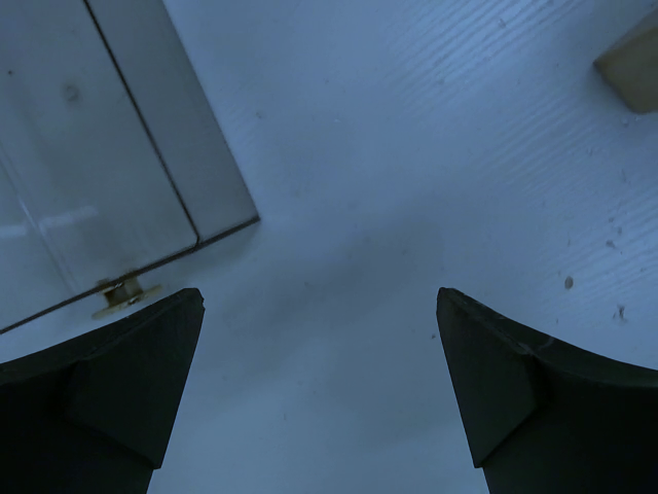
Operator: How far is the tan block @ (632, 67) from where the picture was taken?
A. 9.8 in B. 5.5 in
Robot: B
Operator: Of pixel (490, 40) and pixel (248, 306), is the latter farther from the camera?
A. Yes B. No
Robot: A
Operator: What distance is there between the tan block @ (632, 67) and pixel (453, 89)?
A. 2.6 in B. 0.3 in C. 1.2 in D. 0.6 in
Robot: A
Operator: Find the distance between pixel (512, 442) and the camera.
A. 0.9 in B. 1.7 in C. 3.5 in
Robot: C
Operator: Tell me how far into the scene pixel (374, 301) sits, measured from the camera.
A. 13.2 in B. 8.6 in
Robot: B
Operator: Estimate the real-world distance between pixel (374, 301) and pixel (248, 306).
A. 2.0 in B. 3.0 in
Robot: B
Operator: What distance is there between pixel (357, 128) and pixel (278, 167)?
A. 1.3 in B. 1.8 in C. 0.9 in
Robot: B
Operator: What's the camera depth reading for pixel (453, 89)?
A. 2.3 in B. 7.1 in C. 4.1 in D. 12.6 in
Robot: B
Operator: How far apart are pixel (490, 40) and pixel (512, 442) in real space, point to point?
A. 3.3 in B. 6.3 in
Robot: B
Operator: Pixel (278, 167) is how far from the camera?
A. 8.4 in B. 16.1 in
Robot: A
